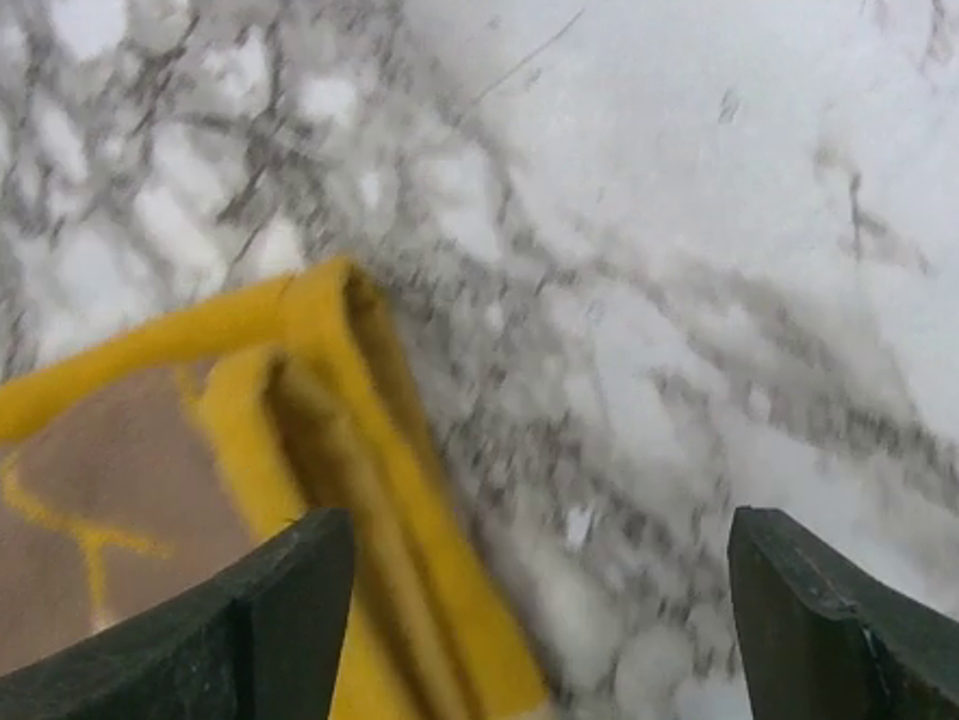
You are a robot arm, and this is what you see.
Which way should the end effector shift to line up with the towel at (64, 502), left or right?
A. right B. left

B

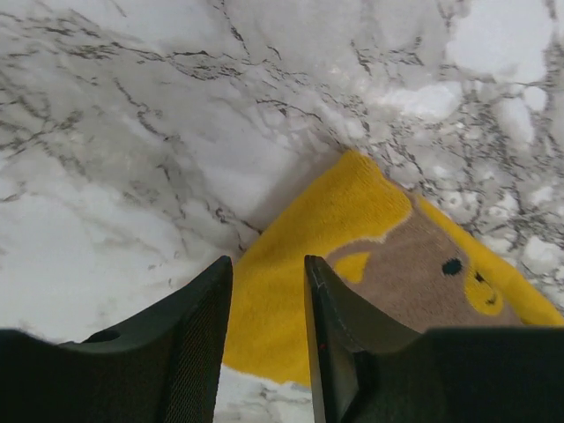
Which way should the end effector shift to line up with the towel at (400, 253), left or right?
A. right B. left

A

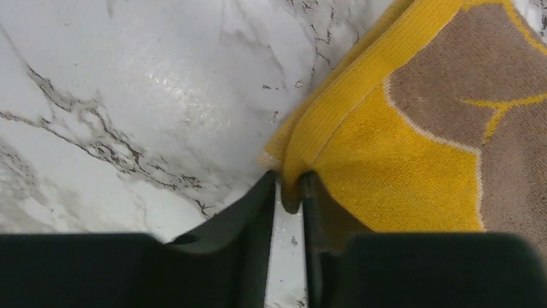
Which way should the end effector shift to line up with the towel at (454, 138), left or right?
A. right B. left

A

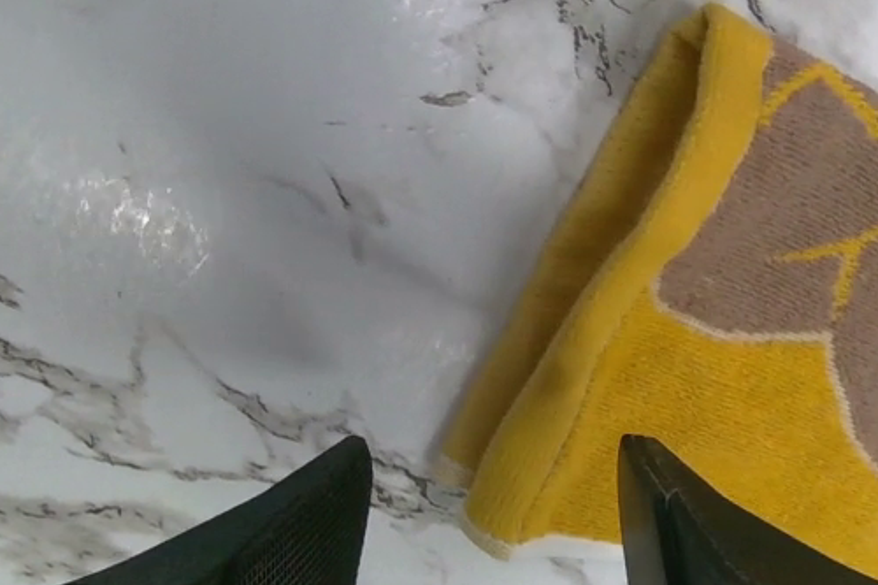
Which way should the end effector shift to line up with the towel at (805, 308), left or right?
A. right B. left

A

